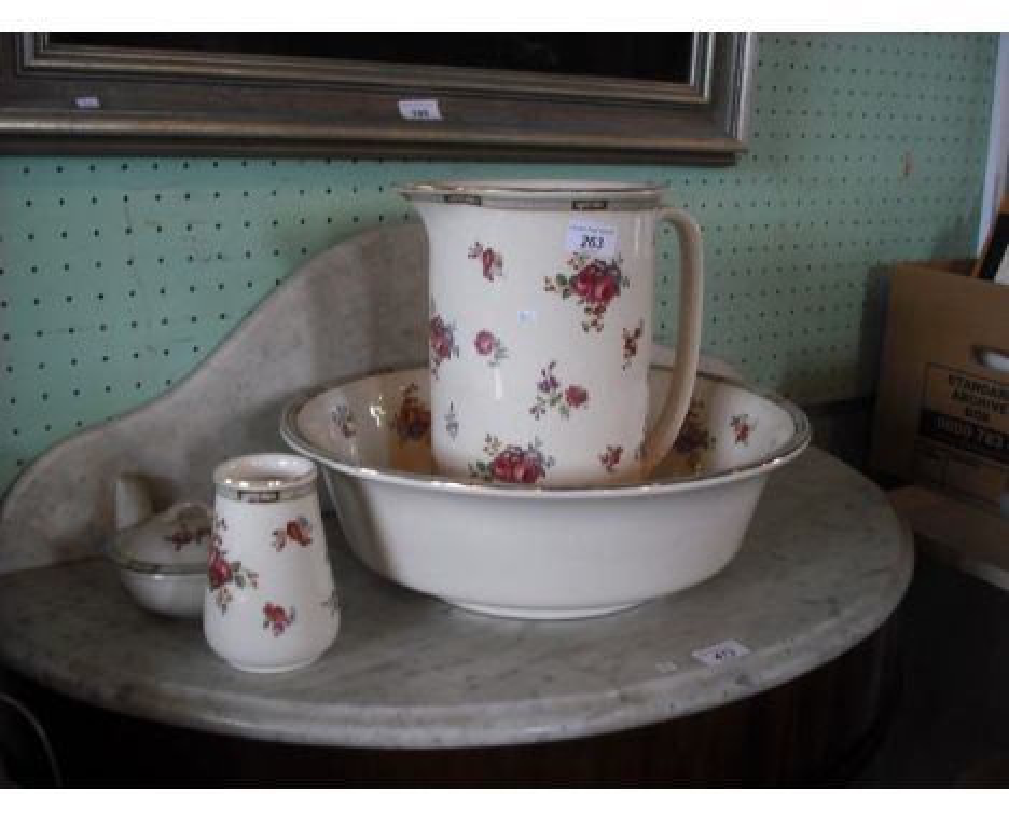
So how far away from us is pixel [410, 449] in this picture? Use a full sentence.

The camera's distance to pixel [410, 449] comes out to 1.59 m.

Estimate how far from the lens the jug handle at [684, 339] is. Use a full sentence.

The jug handle at [684, 339] sits 1.46 m from the camera.

Need depth of the ceramic jug at [553, 328] from the camera. Use a full sentence.

The photo places the ceramic jug at [553, 328] at a depth of 1.33 m.

Verify: pixel [997, 311] has smaller depth from the camera than pixel [714, 637].

No.

How far back from the lens is the lidded ceramic pot at [164, 557]? Use a full sentence.

The scene depth at the lidded ceramic pot at [164, 557] is 1.37 m.

How far is the small ceramic shaker at [268, 566] from me, looking through this camera? Use a full sentence.

The small ceramic shaker at [268, 566] appears at a camera distance of 1.26 m.

What's the distance to pixel [195, 527] from the camera position? Use a full sentence.

Pixel [195, 527] lies at roughly 1.40 m from the camera.

